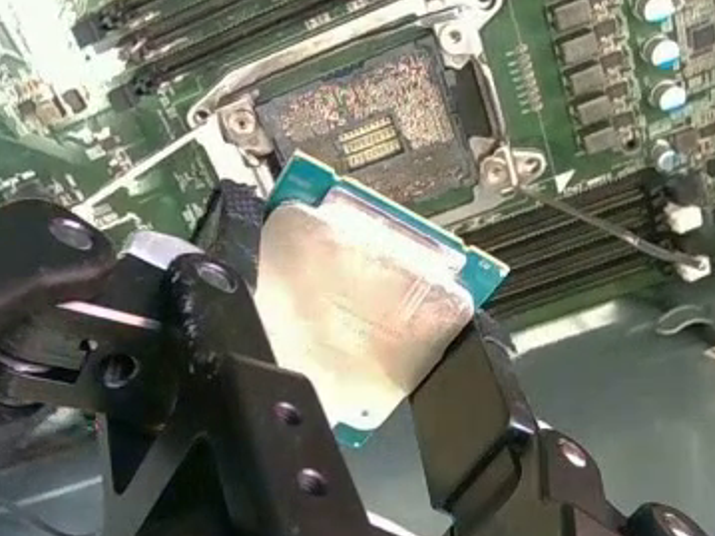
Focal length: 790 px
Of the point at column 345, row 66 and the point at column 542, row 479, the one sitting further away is the point at column 345, row 66.
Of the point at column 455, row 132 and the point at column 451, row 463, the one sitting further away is the point at column 455, row 132.
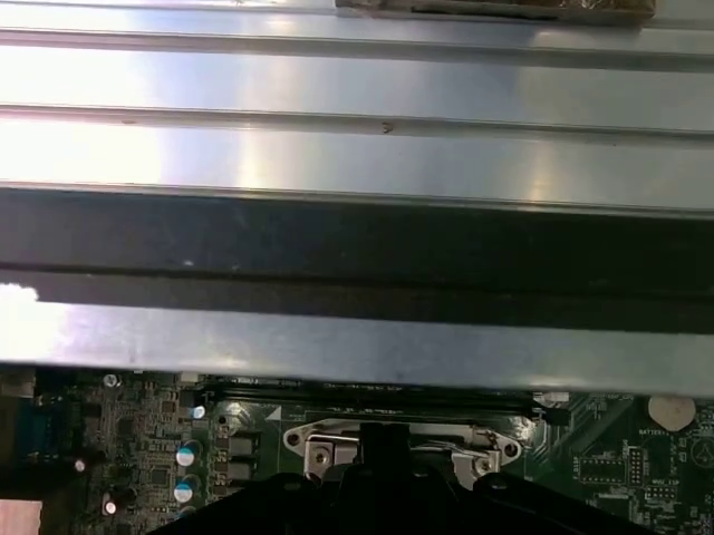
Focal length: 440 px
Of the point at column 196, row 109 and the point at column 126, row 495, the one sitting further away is the point at column 196, row 109.
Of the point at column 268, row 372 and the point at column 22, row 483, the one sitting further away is the point at column 22, row 483.
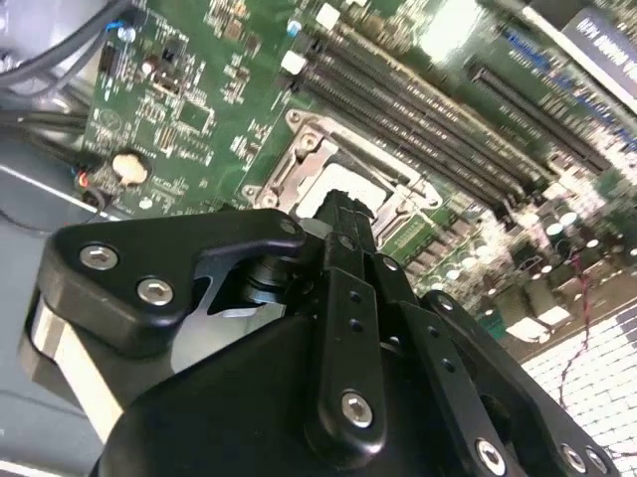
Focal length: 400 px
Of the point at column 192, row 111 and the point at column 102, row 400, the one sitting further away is the point at column 192, row 111.
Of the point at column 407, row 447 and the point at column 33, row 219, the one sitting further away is the point at column 33, row 219.
